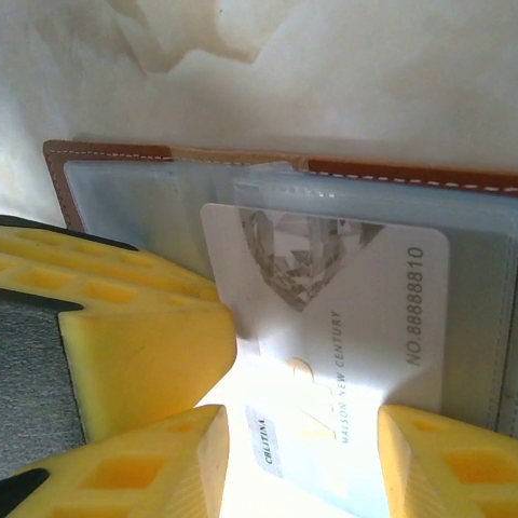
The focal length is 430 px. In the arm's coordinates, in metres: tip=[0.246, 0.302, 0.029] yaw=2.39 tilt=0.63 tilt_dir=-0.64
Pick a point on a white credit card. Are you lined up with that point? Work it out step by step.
White credit card: pixel (367, 302)
Spot straight below the gripper: (326, 399)
Gap right in the picture ~ 0.007 m
Gap up in the picture ~ 0.029 m
Picture right, in the arm's axes = (cos(yaw), sin(yaw)) = (cos(2.39), sin(2.39)) = (-0.731, 0.683)
Picture up, in the arm's axes = (-sin(yaw), cos(yaw)) = (-0.683, -0.731)
Move = gap right * picture right + gap up * picture up = 0.007 * (-0.731, 0.683) + 0.029 * (-0.683, -0.731) = (-0.025, -0.016) m
Goal = tip + move = (0.246, 0.302) + (-0.025, -0.016) = (0.221, 0.286) m
Distance to move = sqrt((-0.025)**2 + (-0.016)**2) = 0.030 m
Lined up (within 0.02 m)? 0.030 >= 0.02, so no
